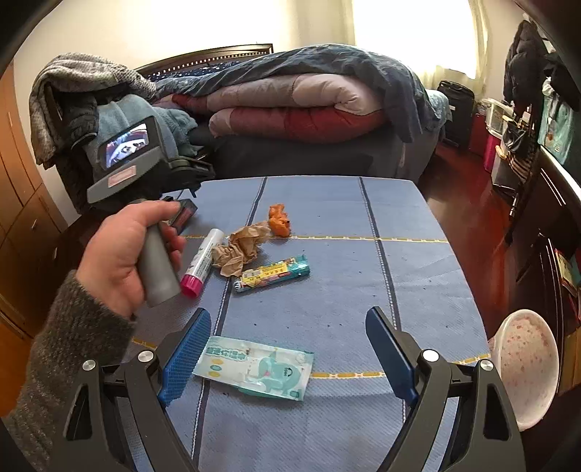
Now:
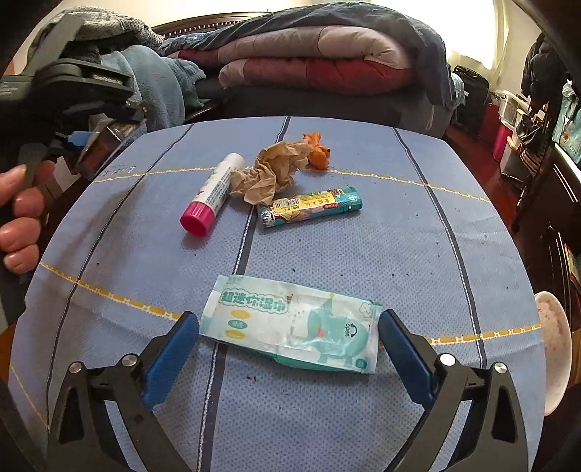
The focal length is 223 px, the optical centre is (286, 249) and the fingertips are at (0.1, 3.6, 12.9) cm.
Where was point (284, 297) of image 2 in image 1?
[245, 350]
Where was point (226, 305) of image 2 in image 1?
[209, 356]
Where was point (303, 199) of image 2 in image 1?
[264, 269]
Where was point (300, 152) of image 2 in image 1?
[260, 233]
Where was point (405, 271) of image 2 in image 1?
[338, 322]
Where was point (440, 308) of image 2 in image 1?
[366, 349]
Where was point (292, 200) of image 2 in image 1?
[256, 271]
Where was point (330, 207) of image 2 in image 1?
[283, 275]
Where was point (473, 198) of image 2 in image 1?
[426, 242]
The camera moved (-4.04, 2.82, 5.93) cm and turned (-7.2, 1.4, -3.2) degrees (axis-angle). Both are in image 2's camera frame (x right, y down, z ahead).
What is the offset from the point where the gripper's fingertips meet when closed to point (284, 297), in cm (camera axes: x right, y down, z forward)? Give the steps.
Same point in image 1: (245, 350)
Lens distortion: too large to triangulate
Depth by eye ≈ 11.2 cm
Right of the camera = (x - centre x) * depth / focal length = (284 - 286) * 11.2 / 223 = -0.1 cm
Down from the camera = (y - centre y) * depth / focal length = (297 - 249) * 11.2 / 223 = 2.4 cm
From the fingertips = (right, down, depth) - fingertips = (-0.1, 2.4, 11.2) - (0.1, 3.6, 12.9) = (-0.2, -1.2, -1.7) cm
Between the fingers? maybe
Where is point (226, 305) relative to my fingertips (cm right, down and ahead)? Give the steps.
Same point in image 1: (209, 356)
Lens distortion: too large to triangulate
Depth by eye ≈ 11.2 cm
Right of the camera ≈ -3.2 cm
Down from the camera ≈ 2.9 cm
From the fingertips = (right, down, depth) - fingertips = (-3.2, 2.9, 11.2) - (0.1, 3.6, 12.9) = (-3.3, -0.7, -1.7) cm
Between the fingers? maybe
